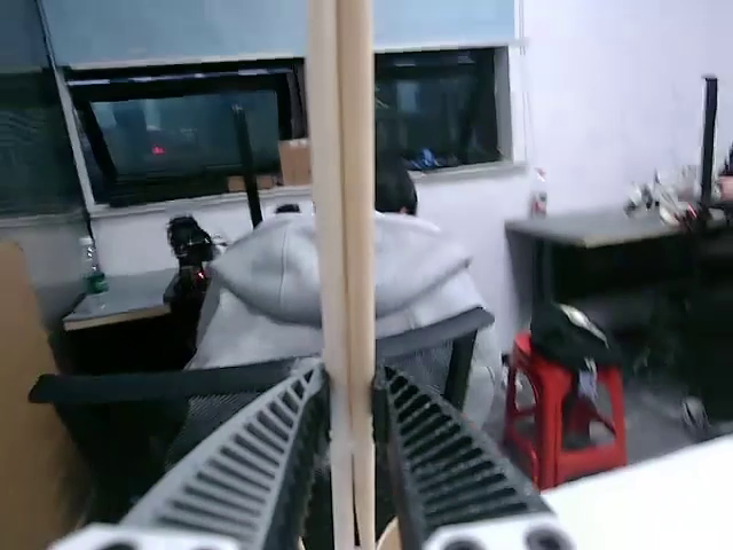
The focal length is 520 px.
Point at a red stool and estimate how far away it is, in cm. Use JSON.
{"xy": [553, 464], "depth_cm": 132.6}
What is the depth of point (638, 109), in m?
2.243
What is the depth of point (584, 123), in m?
2.218
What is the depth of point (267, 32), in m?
1.903
